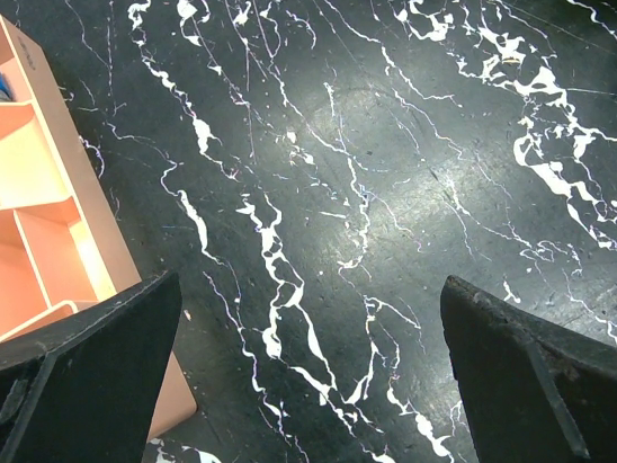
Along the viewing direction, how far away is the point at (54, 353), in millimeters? Depth: 81 mm.
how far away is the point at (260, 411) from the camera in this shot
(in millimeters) 293 mm.
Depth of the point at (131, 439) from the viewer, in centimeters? The camera is 11.2 cm from the point at (131, 439).
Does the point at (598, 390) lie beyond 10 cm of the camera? no
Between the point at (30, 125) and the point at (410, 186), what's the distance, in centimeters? Looks like 27.9 cm.
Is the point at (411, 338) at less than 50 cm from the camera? yes
